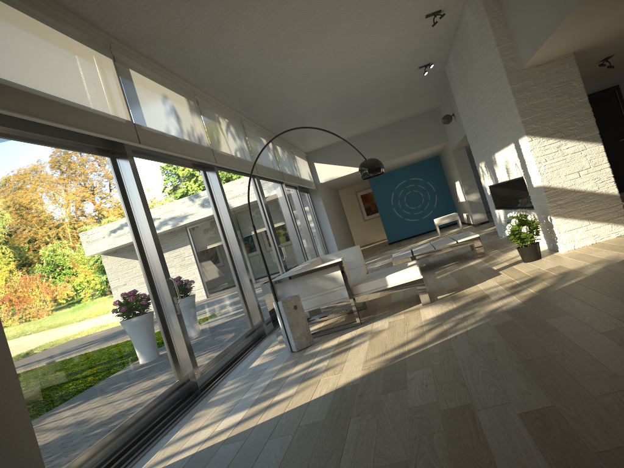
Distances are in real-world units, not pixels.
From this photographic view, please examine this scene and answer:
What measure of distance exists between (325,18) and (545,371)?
167 inches

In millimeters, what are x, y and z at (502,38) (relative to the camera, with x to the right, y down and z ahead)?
(2001, -1979, 5677)

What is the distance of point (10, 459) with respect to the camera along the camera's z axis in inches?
90.7

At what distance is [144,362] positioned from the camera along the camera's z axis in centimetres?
397

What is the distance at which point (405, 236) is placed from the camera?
55.5ft

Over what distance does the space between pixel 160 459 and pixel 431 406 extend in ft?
5.13

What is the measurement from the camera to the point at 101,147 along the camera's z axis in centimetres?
425

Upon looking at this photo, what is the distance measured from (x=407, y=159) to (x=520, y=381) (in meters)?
12.8

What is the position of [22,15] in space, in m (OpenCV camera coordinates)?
(-1.81, -1.32, 3.37)

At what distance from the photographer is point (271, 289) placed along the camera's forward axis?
5.30 meters

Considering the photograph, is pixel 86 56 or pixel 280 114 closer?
pixel 86 56

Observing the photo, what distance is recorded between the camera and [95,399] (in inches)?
131

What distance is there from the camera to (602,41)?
5.48m

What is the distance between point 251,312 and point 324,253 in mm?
7327

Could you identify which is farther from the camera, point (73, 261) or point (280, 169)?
point (280, 169)

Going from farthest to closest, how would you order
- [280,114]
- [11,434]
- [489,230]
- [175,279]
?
[489,230] → [280,114] → [175,279] → [11,434]

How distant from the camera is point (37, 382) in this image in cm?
290

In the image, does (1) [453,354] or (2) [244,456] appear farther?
(1) [453,354]

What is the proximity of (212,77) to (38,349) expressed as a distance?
409cm

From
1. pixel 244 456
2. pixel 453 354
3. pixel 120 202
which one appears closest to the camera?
pixel 244 456

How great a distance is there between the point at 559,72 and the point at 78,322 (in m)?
5.09

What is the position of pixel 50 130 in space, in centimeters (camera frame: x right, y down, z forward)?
(-177, -65, 366)

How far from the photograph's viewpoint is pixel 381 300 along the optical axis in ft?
20.5
